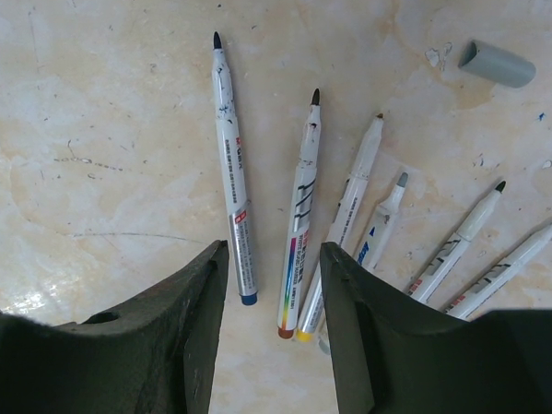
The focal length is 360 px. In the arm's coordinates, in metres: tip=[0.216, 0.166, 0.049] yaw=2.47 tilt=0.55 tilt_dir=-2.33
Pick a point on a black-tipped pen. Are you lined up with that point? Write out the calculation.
Black-tipped pen: at (216, 36)
Where the gripper would land: (272, 210)
Error right in the picture ≈ -0.025 m
Error up in the picture ≈ 0.083 m
Picture right, in the arm's axes = (cos(yaw), sin(yaw)) = (cos(2.47), sin(2.47)) = (-0.783, 0.622)
Picture up, in the arm's axes = (-sin(yaw), cos(yaw)) = (-0.622, -0.783)
Move = error right × picture right + error up × picture up = -0.025 × (-0.783, 0.622) + 0.083 × (-0.622, -0.783) = (-0.032, -0.081) m
New position = tip + move = (0.216, 0.166) + (-0.032, -0.081) = (0.184, 0.085) m
Distance to move = √((-0.032)² + (-0.081)²) = 0.087 m
Lined up (within 0.02 m)? 0.087 ≥ 0.02, so no
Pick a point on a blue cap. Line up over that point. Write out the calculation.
Blue cap: at (249, 301)
Where the gripper would land: (272, 210)
Error right in the picture ≈ -0.012 m
Error up in the picture ≈ -0.048 m
Picture right, in the arm's axes = (cos(yaw), sin(yaw)) = (cos(2.47), sin(2.47)) = (-0.783, 0.622)
Picture up, in the arm's axes = (-sin(yaw), cos(yaw)) = (-0.622, -0.783)
Move = error right × picture right + error up × picture up = -0.012 × (-0.783, 0.622) + (-0.048) × (-0.622, -0.783) = (0.039, 0.030) m
New position = tip + move = (0.216, 0.166) + (0.039, 0.030) = (0.255, 0.196) m
Distance to move = √(0.039² + 0.030²) = 0.049 m
Lined up to begin with (within 0.02 m)? 0.049 ≥ 0.02, so no
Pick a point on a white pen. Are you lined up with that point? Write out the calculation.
White pen: at (226, 119)
Where the gripper would land: (272, 210)
Error right in the picture ≈ -0.021 m
Error up in the picture ≈ 0.047 m
Picture right, in the arm's axes = (cos(yaw), sin(yaw)) = (cos(2.47), sin(2.47)) = (-0.783, 0.622)
Picture up, in the arm's axes = (-sin(yaw), cos(yaw)) = (-0.622, -0.783)
Move = error right × picture right + error up × picture up = -0.021 × (-0.783, 0.622) + 0.047 × (-0.622, -0.783) = (-0.013, -0.050) m
New position = tip + move = (0.216, 0.166) + (-0.013, -0.050) = (0.203, 0.116) m
Distance to move = √((-0.013)² + (-0.050)²) = 0.052 m
Lined up (within 0.02 m)? 0.052 ≥ 0.02, so no
